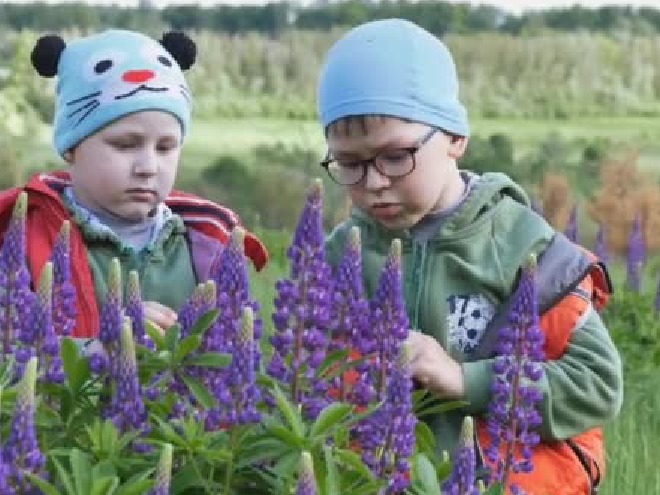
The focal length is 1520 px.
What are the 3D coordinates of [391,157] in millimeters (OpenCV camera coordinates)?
(144, -211, 3584)

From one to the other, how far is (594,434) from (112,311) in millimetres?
1851

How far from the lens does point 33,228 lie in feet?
12.9

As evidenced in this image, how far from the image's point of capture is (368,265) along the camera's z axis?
12.4 ft

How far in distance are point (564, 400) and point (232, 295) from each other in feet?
4.28

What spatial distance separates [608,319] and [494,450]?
140 inches

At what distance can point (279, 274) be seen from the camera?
26.4 ft

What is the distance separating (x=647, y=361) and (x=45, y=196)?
307 cm

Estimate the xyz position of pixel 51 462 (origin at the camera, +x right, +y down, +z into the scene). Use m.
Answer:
(-0.43, 0.34, 2.39)

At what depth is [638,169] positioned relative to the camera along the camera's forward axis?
12.5 meters

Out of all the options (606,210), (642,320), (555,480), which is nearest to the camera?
(555,480)

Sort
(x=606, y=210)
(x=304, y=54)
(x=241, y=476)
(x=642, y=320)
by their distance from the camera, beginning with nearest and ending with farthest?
(x=241, y=476) < (x=642, y=320) < (x=606, y=210) < (x=304, y=54)

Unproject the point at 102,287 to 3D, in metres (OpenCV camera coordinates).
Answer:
(-0.58, 0.10, 3.90)

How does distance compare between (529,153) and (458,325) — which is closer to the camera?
(458,325)

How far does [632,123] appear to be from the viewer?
14.5 m

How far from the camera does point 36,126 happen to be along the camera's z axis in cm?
1380

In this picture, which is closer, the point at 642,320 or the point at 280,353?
the point at 280,353

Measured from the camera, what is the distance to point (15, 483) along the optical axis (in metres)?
2.17

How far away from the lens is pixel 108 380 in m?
2.43

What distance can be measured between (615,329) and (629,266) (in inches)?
21.8

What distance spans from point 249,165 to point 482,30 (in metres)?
3.69

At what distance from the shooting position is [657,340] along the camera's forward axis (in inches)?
249
